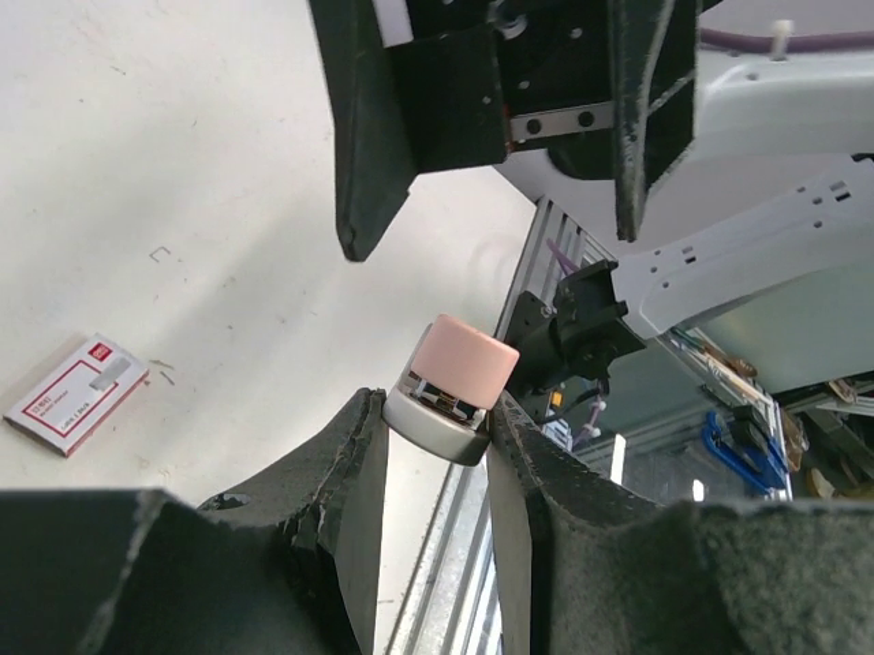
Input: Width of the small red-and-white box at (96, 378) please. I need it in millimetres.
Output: 40 millimetres
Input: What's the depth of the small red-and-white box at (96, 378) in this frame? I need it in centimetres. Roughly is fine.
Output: 32 centimetres
